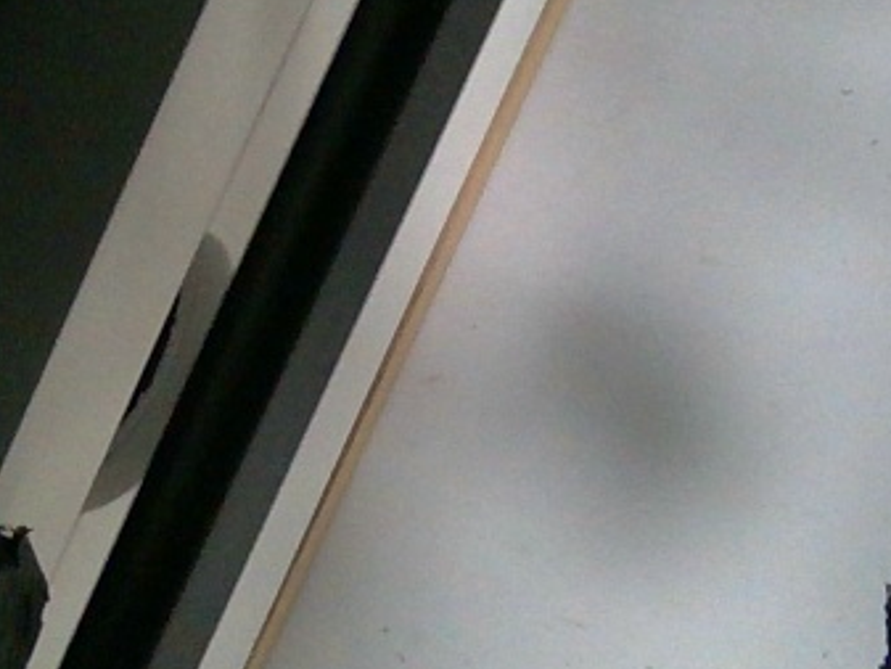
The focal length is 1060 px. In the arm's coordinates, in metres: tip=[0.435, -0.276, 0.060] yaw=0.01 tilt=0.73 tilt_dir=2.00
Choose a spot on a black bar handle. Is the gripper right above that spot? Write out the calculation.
Black bar handle: pixel (286, 337)
Where the gripper would land: (597, 505)
Gap right in the picture ≈ -0.006 m
Gap up in the picture ≈ 0.017 m
Picture right, in the arm's axes = (cos(yaw), sin(yaw)) = (cos(0.01), sin(0.01)) = (1.000, 0.010)
Picture up, in the arm's axes = (-sin(yaw), cos(yaw)) = (-0.010, 1.000)
Move = gap right × picture right + gap up × picture up = -0.006 × (1.000, 0.010) + 0.017 × (-0.010, 1.000) = (-0.006, 0.017) m
New position = tip + move = (0.435, -0.276) + (-0.006, 0.017) = (0.429, -0.259) m
Distance to move = √((-0.006)² + 0.017²) = 0.018 m
Lined up (within 0.02 m)? 0.018 < 0.02, so yes
